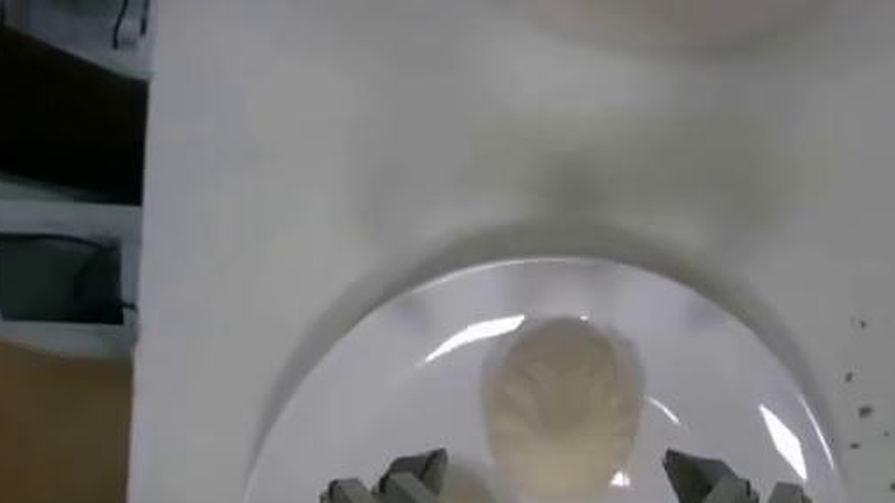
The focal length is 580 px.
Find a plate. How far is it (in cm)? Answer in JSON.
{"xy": [385, 403], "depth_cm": 29.8}
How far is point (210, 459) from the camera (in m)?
0.301
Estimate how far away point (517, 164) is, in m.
0.314
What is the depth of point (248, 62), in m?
0.308
